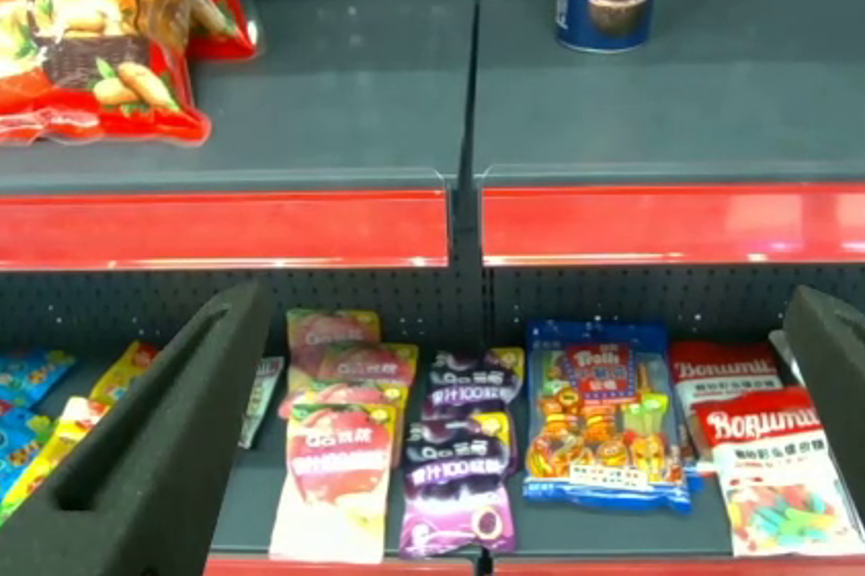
**Starting at the middle of the photo, does the path to the red-and-white packet located at (794,517) head towards or away from the right border?**
Towards.

**Suppose the red-and-white packet located at (794,517) is moved to where the blue packet located at (607,462) now sits. Which way does it go in the image, left or right?**
Left.

